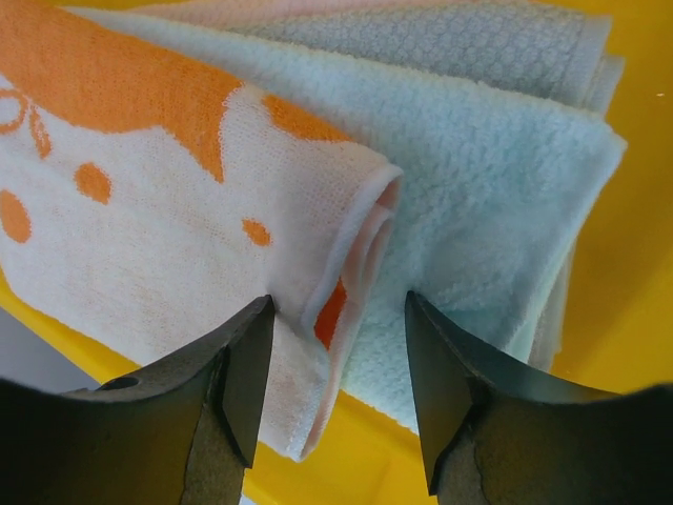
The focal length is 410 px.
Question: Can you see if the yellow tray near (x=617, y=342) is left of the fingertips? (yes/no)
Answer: No

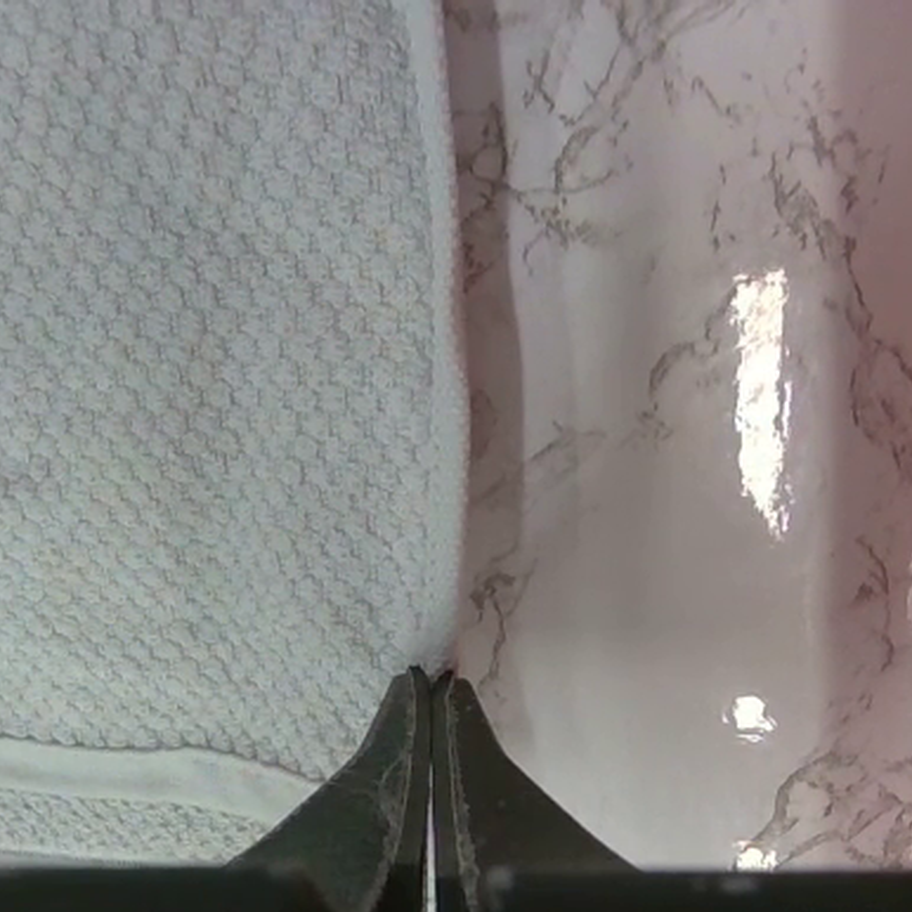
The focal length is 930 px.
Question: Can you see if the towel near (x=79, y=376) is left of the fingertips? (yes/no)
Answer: Yes

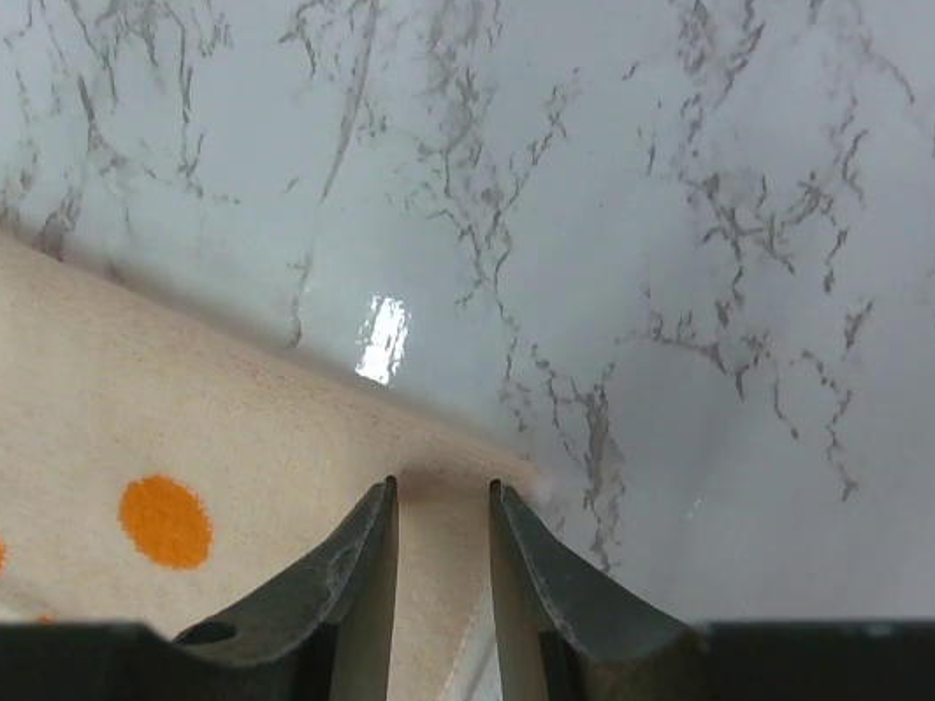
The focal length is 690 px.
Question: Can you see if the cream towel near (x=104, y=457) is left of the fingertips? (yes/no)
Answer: Yes

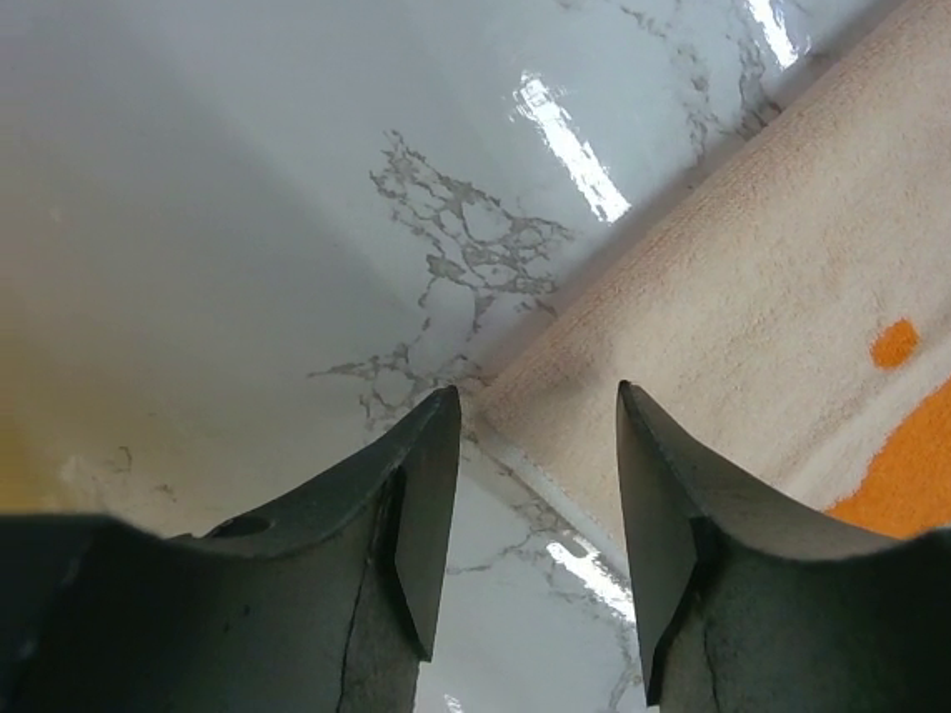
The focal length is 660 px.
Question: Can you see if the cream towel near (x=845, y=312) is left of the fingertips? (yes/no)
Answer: No

